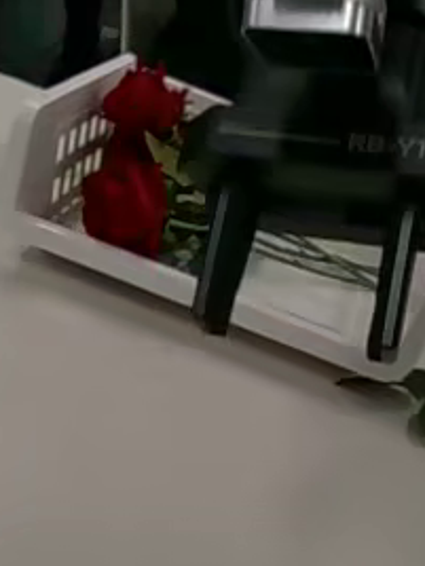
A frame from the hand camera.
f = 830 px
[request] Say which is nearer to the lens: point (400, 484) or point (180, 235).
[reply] point (400, 484)
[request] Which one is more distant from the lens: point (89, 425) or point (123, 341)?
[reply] point (123, 341)
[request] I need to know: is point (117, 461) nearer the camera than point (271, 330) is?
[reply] yes
